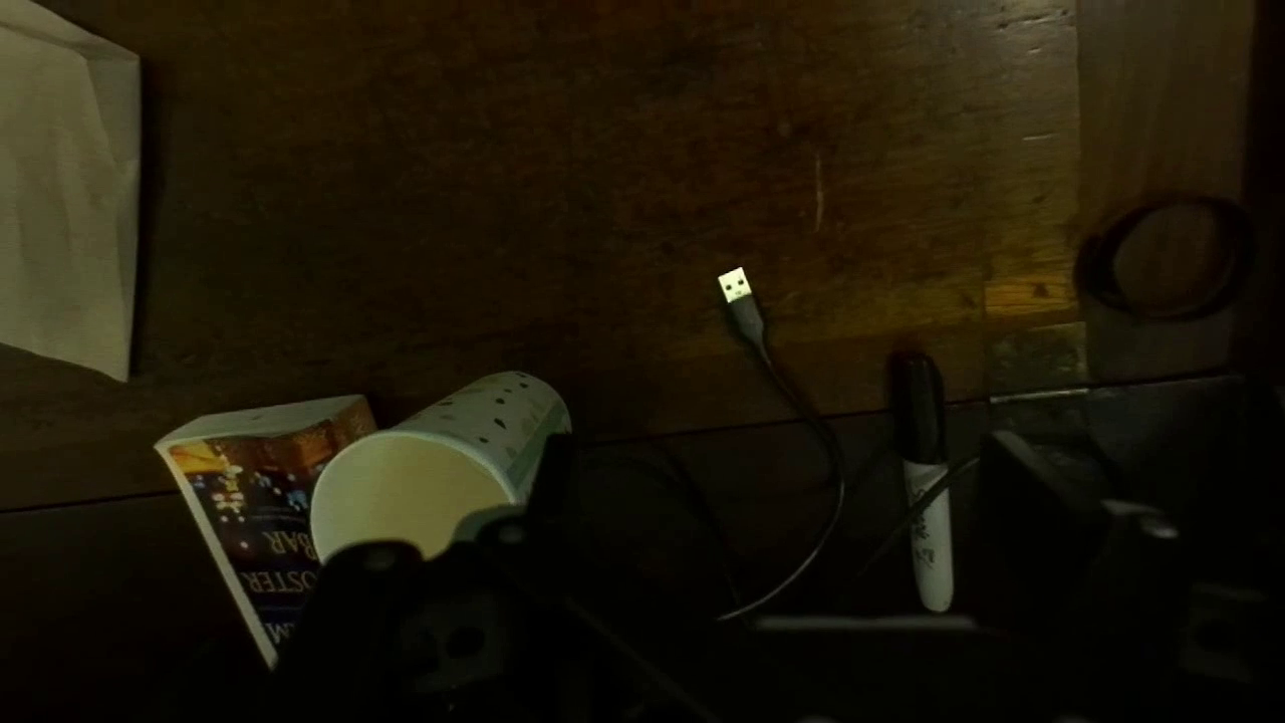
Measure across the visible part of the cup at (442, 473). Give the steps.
True size ≈ 12.1 cm
Edge pixels: (313, 539), (566, 411)
Size in the image = √((566 - 313)² + (539 - 411)²) = 284 px
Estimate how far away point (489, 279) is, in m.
0.351
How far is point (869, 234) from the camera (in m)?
0.318
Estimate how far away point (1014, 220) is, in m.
0.308
